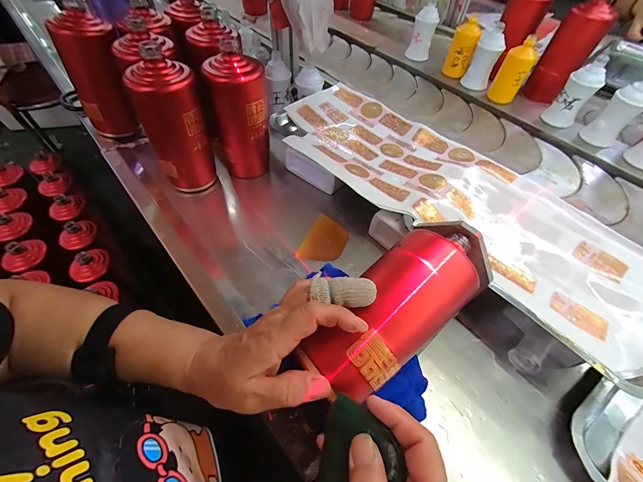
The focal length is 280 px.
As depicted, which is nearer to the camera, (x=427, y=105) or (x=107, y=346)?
(x=107, y=346)

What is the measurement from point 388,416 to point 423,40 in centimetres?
80.4

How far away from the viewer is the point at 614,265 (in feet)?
1.204

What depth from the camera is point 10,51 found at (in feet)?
3.415

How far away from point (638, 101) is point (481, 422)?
0.600 meters

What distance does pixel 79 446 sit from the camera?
17.6 centimetres

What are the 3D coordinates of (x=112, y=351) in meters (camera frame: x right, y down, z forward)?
(-0.178, 0.094, 0.241)

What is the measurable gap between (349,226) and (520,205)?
252mm

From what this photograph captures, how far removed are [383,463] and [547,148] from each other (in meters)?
0.637

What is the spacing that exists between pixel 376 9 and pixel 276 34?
1.983 feet

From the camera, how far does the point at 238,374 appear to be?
0.205m

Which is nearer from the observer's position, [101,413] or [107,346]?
[101,413]

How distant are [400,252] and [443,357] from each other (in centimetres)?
15.8

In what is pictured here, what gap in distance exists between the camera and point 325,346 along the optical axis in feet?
0.779

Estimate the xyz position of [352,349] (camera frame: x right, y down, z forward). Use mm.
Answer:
(24, 85, 222)

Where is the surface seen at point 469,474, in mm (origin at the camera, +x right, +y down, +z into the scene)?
(143, 226, 273)

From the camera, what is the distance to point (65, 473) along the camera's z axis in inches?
6.30

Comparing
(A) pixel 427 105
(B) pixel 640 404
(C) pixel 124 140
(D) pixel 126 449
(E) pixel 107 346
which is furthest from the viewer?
(A) pixel 427 105

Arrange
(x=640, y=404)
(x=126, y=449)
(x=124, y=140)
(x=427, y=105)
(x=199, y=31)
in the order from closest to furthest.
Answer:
1. (x=126, y=449)
2. (x=640, y=404)
3. (x=199, y=31)
4. (x=124, y=140)
5. (x=427, y=105)

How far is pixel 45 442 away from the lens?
0.168 meters

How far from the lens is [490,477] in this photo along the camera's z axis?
0.897ft

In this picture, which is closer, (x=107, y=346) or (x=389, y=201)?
(x=107, y=346)

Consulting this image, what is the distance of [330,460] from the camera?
0.650ft
